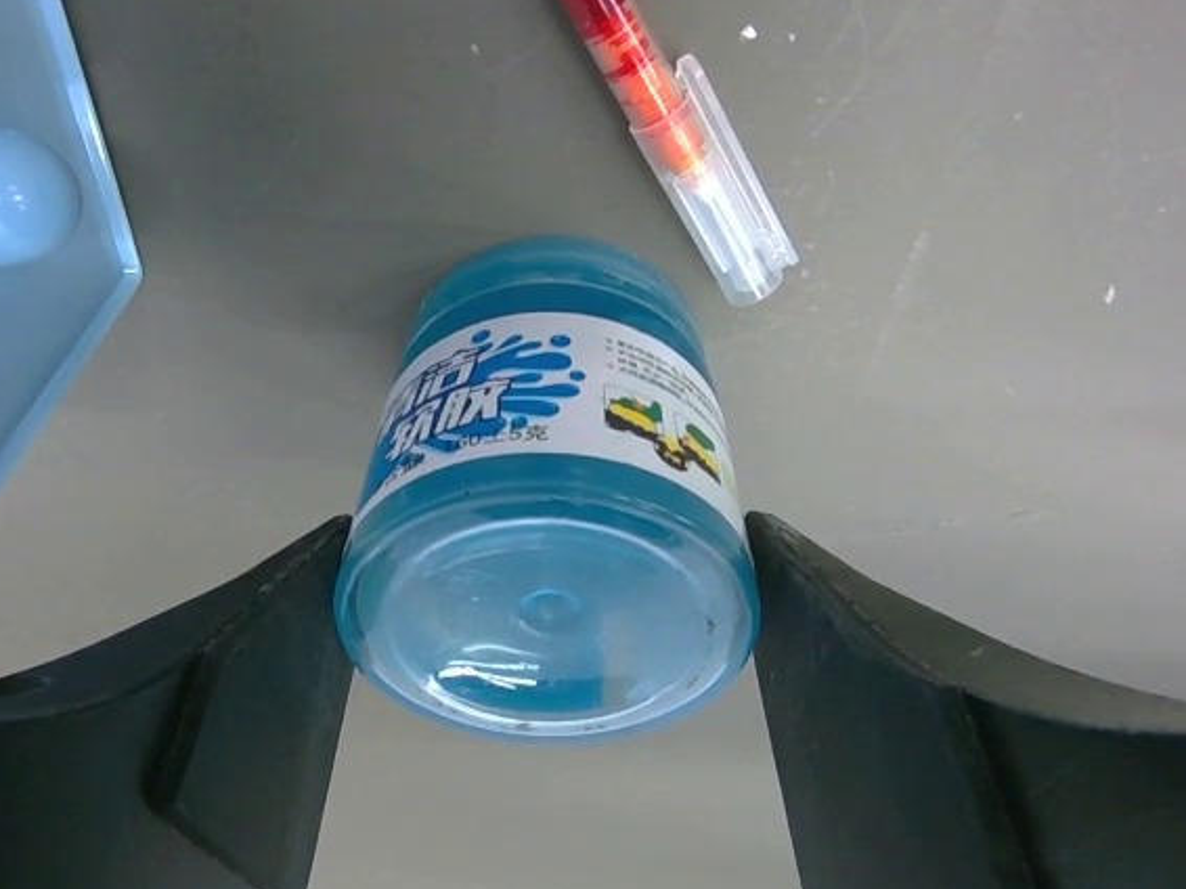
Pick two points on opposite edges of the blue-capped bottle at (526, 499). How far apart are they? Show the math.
True span ≈ 8.7 cm
Opposite edges: (479, 256), (572, 736)
Span in the image = sqrt((572 - 479)^2 + (736 - 256)^2) = 489 px
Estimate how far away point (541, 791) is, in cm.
30.8
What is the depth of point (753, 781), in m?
0.30
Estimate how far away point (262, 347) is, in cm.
17.5
